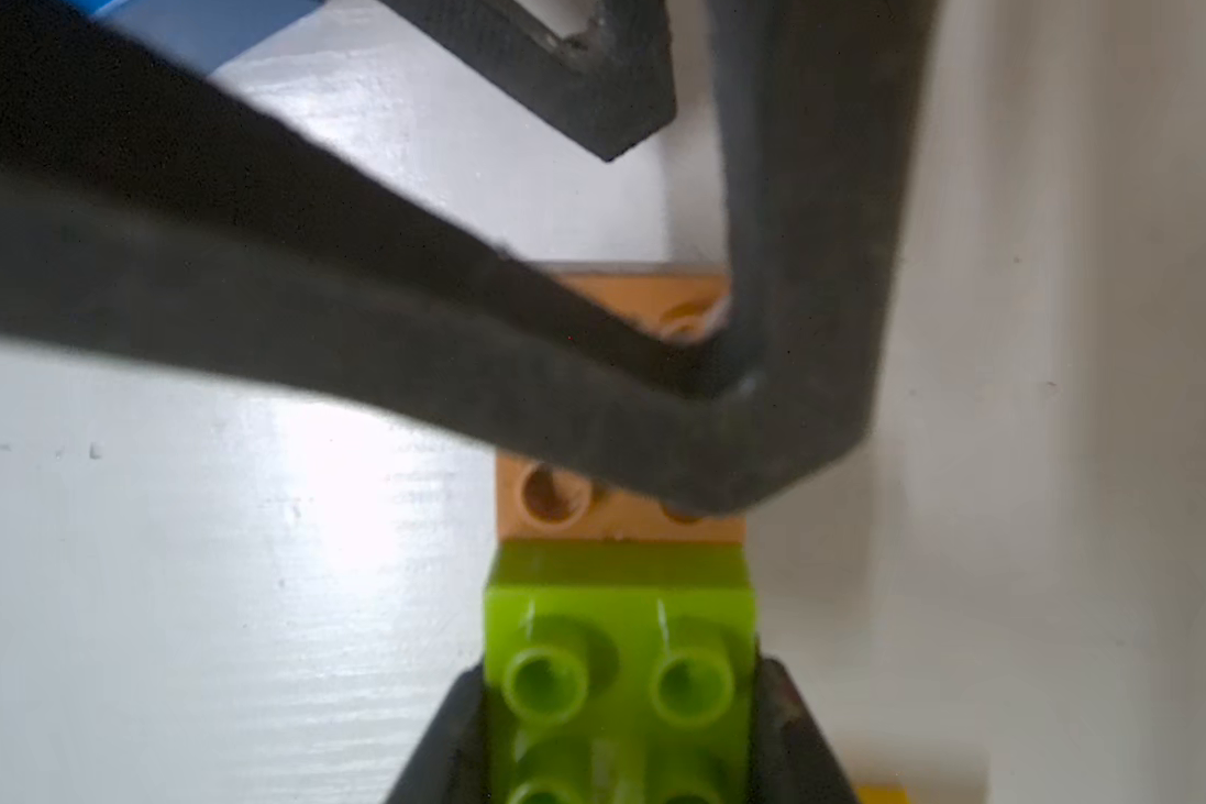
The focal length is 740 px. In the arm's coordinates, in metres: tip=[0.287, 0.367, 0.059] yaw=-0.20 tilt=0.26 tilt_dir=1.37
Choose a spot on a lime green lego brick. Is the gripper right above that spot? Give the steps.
Lime green lego brick: pixel (621, 627)
Going straight down, the gripper lands at: (598, 718)
Gap right in the picture ≈ 0.002 m
Gap up in the picture ≈ 0.019 m
Picture right, in the arm's axes = (cos(yaw), sin(yaw)) = (cos(-0.20), sin(-0.20)) = (0.980, -0.199)
Picture up, in the arm's axes = (-sin(yaw), cos(yaw)) = (0.199, 0.980)
Move = gap right * picture right + gap up * picture up = 0.002 * (0.980, -0.199) + 0.019 * (0.199, 0.980) = (0.006, 0.018) m
Goal = tip + move = (0.287, 0.367) + (0.006, 0.018) = (0.293, 0.385) m
Distance to move = sqrt(0.006^2 + 0.018^2) = 0.019 m
Lined up (within 0.02 m)? 0.019 < 0.02, so yes
